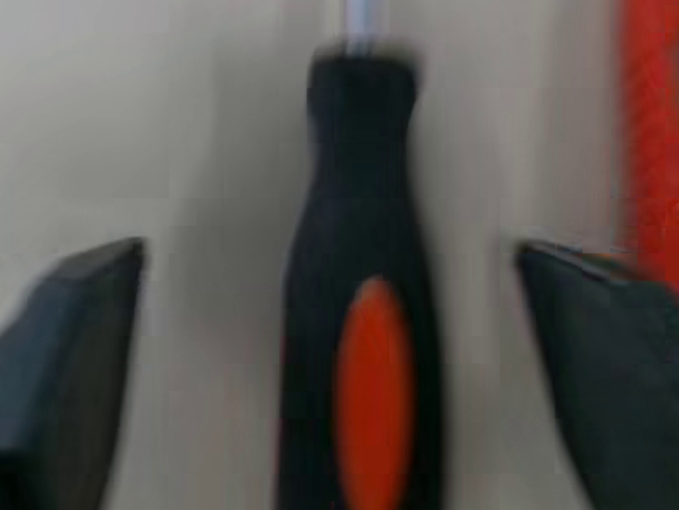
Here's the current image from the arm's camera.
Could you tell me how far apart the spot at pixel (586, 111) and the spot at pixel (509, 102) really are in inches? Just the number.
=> 0.6
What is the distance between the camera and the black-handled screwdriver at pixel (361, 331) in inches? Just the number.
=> 3.7
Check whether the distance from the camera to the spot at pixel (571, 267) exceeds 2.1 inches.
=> Yes
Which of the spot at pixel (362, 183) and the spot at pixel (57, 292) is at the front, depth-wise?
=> spot at pixel (57, 292)
